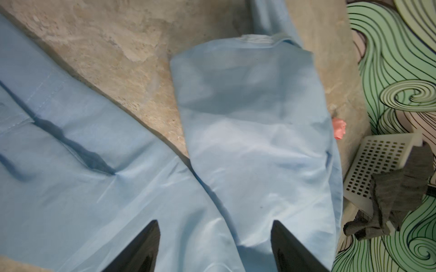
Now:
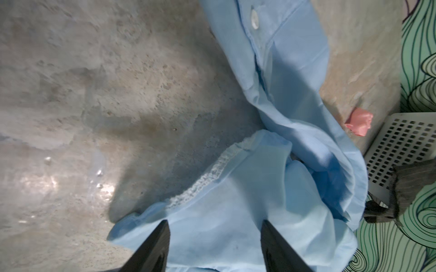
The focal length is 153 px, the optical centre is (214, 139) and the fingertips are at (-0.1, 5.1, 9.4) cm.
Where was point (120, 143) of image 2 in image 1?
[170, 74]
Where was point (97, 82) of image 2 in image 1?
[168, 30]
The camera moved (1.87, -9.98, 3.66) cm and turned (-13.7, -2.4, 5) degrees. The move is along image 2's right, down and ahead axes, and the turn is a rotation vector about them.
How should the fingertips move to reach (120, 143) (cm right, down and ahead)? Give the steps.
Match in image 1: (170, 74)
Lens distortion: small
Without the rotation = (170, 74) rotated by (13.7, 2.4, -5) degrees = (163, 31)
Parallax in y = 31 − 143 = -112 px
Pixels from centre = 31 − 139 = -108 px
Depth = (focal length × move down − pixels from centre × move ahead) / parallax = (153 × (-9.98) − (-108) × 3.66) / (-112) = (-1526.94 − (-395.28)) / (-112) = -1131.66 / (-112) = 10.1 cm
Right of the camera = (x − centre x) × depth / focal length = (120 − 214) × 10.1 / 153 = -6.2 cm
Down from the camera = (y − centre y) × depth / focal length = (143 − 139) × 10.1 / 153 = 0.3 cm
Offset = (right, down, depth) − fingertips = (-6.2, 0.3, 10.1) − (-0.1, 5.1, 9.4) = (-6.1, -4.8, 0.7) cm
Would closing now pinch that exact spot? no
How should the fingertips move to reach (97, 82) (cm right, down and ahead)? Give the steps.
Match in image 1: (168, 30)
Lens distortion: small, but non-square pixels can throw off triangulation
Depth ≈ 8.9 cm
Right of the camera = (x − centre x) × depth / focal length = (97 − 214) × 8.9 / 153 = -6.8 cm
Down from the camera = (y − centre y) × depth / focal length = (82 − 139) × 8.9 / 153 = -3.3 cm
Offset = (right, down, depth) − fingertips = (-6.8, -3.3, 8.9) − (-0.1, 5.1, 9.4) = (-6.7, -8.4, -0.5) cm
Would closing now pinch that exact spot? no
